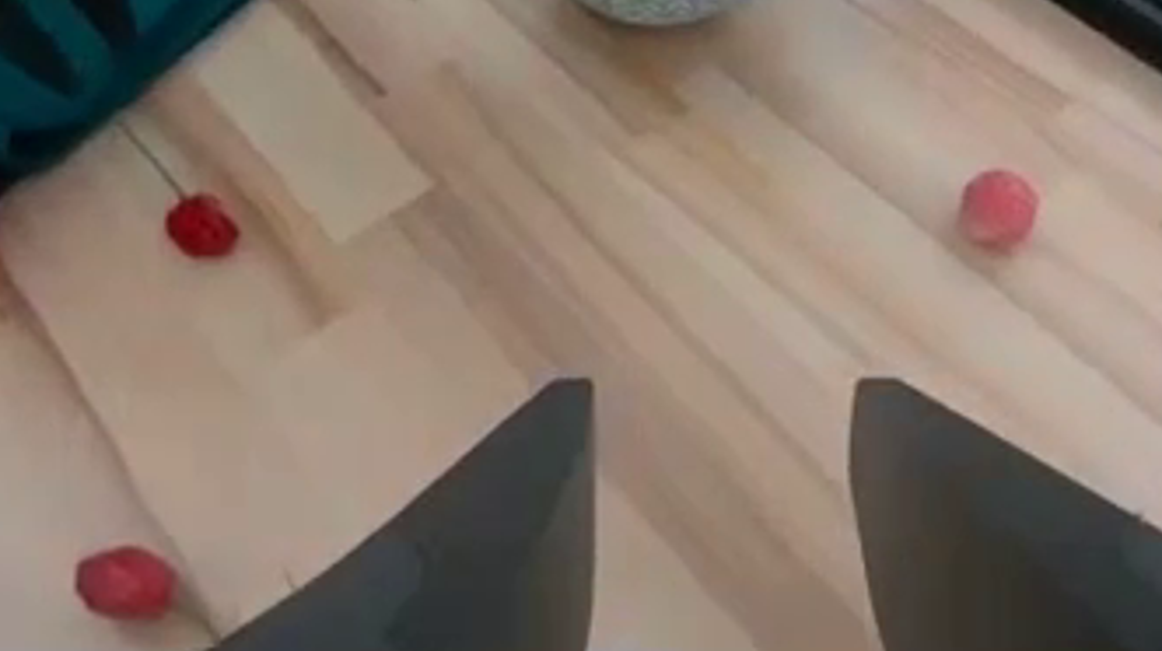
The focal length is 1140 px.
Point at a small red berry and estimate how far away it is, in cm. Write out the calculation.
Location: (124, 579)
Edge pixels: (75, 582), (176, 582)
Size in pixels = 176 - 75 = 101 px
Physical size ≈ 2.6 cm
Distance = focal length × physical size / size in pixels = 1140 × 2.6 / 101 = 29.3 cm
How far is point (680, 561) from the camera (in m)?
0.33
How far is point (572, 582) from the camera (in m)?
0.09
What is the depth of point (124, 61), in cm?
43.8
